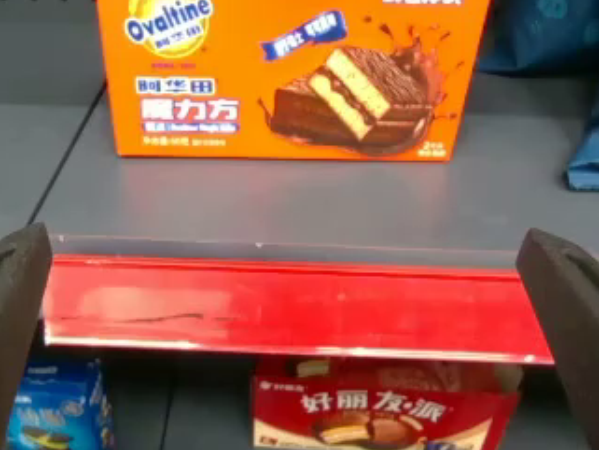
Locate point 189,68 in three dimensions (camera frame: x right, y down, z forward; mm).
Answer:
(-54, -77, 304)

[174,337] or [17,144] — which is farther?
[17,144]

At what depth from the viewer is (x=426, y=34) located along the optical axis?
0.309 meters

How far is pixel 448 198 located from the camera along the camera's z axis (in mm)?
311

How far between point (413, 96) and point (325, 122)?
0.150 ft

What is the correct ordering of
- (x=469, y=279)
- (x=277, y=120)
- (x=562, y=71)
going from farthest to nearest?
(x=562, y=71) → (x=277, y=120) → (x=469, y=279)

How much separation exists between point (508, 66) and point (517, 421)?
16.00 inches

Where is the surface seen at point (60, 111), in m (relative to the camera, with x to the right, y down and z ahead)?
(-0.146, -0.070, 0.370)

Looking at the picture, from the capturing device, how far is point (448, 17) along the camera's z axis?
305 mm

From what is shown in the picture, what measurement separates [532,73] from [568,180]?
12.9cm

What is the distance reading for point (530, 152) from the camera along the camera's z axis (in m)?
0.354

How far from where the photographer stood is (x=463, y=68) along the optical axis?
319 mm

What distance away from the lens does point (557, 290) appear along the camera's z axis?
4.55 inches

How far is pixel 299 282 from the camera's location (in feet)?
0.864

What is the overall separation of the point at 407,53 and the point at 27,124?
219 mm

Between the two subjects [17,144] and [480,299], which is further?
[17,144]

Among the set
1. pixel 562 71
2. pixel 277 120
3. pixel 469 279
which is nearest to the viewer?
pixel 469 279

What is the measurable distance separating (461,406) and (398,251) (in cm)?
37.2

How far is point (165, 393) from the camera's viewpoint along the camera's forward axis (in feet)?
2.154

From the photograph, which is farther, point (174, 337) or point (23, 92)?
point (23, 92)

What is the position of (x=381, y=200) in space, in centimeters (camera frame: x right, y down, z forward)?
(3.9, -1.2, 30.7)

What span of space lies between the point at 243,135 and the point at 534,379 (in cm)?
53.1

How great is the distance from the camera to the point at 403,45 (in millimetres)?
311
